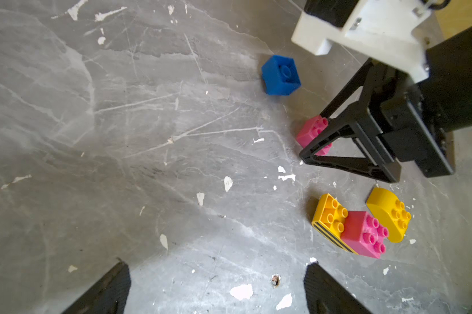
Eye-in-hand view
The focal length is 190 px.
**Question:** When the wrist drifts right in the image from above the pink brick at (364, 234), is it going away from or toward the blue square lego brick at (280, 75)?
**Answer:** Away from

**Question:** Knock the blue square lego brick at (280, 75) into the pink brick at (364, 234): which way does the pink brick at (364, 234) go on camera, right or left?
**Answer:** Right

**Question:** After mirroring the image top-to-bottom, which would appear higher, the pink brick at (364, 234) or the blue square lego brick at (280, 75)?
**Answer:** The pink brick

